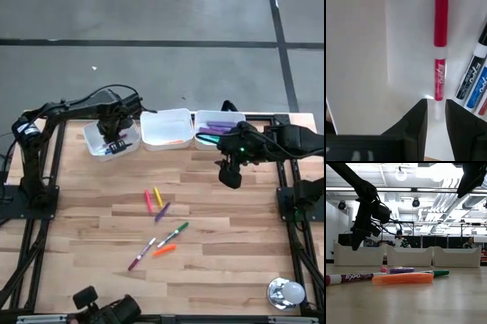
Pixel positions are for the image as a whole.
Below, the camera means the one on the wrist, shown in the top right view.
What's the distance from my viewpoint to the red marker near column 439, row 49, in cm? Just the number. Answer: 13.4
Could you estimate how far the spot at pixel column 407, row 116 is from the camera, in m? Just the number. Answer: 0.076
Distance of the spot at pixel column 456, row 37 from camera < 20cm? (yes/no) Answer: Yes.
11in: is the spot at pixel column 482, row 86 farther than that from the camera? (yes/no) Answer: No.
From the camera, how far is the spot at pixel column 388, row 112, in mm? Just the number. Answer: 193
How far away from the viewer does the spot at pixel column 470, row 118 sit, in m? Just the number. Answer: 0.071
